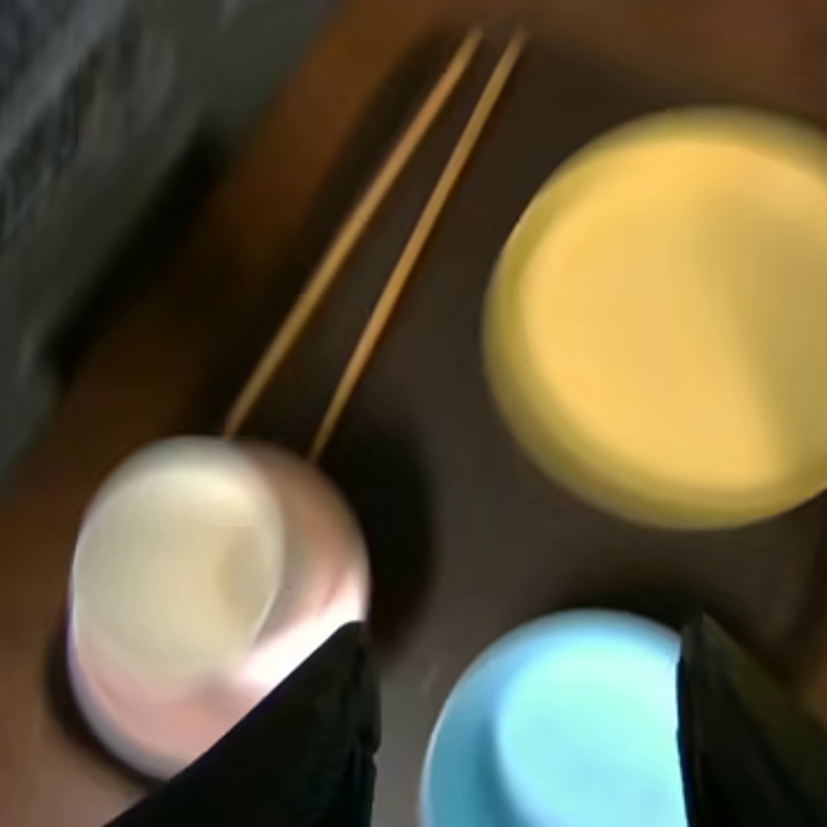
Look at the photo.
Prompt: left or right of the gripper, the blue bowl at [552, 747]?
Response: right

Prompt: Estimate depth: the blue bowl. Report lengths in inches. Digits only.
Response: 11.7

